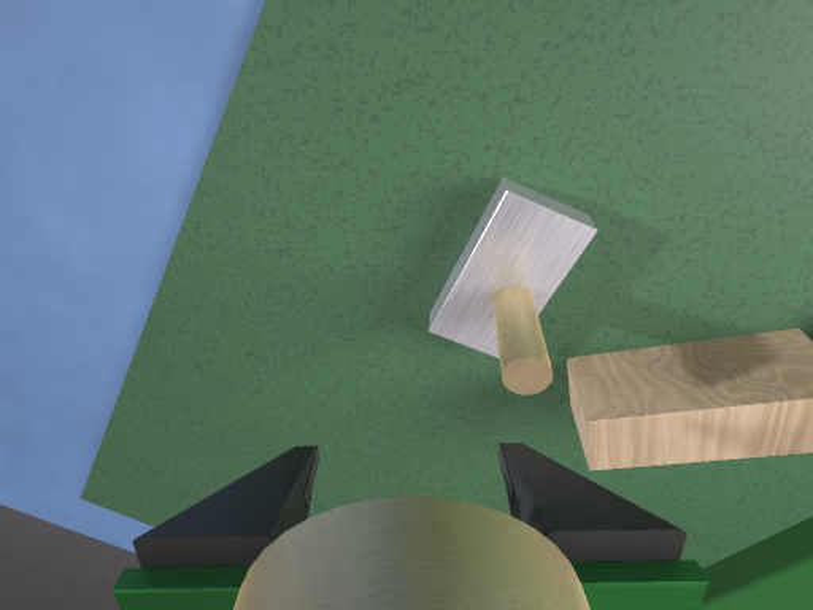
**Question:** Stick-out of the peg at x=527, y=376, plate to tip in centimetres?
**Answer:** 5 centimetres

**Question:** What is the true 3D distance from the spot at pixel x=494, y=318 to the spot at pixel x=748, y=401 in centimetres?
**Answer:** 12 centimetres

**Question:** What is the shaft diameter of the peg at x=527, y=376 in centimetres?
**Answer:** 2 centimetres

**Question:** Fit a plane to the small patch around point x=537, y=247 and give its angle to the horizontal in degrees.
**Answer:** 0 degrees

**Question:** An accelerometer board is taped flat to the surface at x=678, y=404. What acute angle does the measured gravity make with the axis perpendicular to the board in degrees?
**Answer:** 89 degrees

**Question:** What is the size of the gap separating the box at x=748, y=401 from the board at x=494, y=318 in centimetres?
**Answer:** 4 centimetres

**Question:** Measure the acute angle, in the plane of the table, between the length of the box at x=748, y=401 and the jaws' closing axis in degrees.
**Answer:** 13 degrees

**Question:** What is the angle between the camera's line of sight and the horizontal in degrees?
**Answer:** 56 degrees

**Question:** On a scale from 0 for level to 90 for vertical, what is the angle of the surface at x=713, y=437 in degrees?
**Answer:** 0 degrees

